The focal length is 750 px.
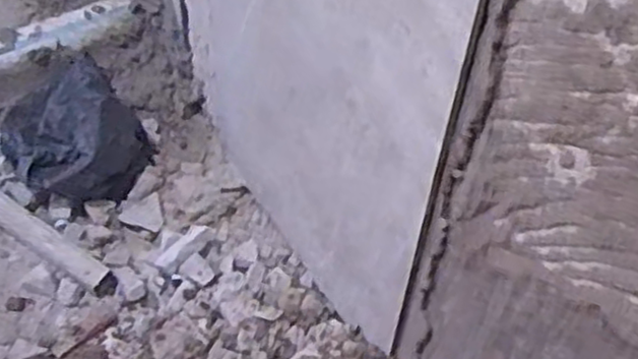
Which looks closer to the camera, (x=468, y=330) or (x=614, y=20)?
(x=614, y=20)

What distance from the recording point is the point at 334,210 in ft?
3.134

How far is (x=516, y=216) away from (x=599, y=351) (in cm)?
11.9

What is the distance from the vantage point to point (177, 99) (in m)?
1.335

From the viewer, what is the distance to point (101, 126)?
1.152 metres

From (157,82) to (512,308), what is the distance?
2.893ft

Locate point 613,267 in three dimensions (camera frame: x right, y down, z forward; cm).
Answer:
(20.8, 6.2, 54.2)

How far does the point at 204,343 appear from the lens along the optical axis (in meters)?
1.017

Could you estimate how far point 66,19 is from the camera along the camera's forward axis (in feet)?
4.610

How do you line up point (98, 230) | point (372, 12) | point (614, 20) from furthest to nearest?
point (98, 230)
point (372, 12)
point (614, 20)

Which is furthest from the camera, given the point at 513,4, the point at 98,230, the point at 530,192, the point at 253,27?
the point at 98,230

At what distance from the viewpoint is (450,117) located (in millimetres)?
618

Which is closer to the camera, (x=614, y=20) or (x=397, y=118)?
(x=614, y=20)

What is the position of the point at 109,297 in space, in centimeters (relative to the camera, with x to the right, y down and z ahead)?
(-30.9, 17.3, 108.5)

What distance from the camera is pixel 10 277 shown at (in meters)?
1.116

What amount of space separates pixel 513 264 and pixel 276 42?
0.391 metres

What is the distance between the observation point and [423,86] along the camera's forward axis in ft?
2.058

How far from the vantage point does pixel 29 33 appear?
1.374 meters

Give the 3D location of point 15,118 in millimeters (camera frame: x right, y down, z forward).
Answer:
(-529, -106, 1271)

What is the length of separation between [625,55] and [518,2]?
0.288ft

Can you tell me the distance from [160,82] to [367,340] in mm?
651

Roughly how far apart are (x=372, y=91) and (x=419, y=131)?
2.84 inches

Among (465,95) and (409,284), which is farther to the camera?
(409,284)
